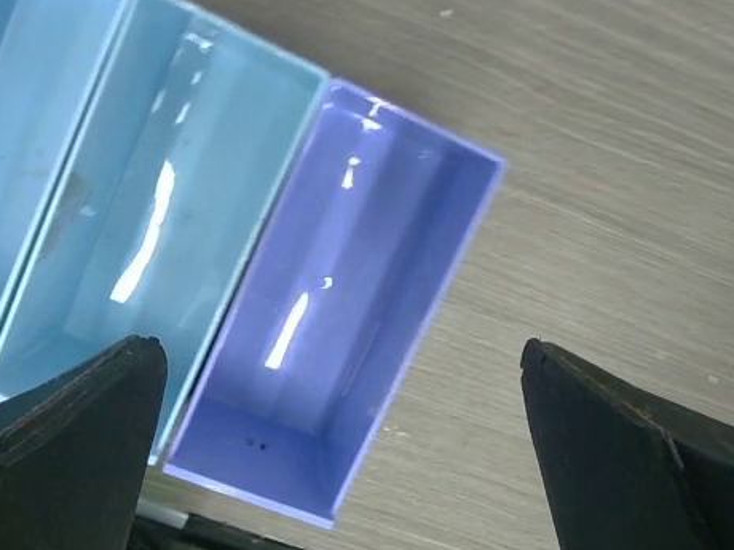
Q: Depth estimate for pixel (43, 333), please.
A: 28.1 cm
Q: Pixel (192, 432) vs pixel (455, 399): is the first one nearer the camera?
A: yes
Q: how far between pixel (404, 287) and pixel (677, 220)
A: 14.8 cm
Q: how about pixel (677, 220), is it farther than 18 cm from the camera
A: yes
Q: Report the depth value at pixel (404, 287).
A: 30.2 cm
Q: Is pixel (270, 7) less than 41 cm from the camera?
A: yes
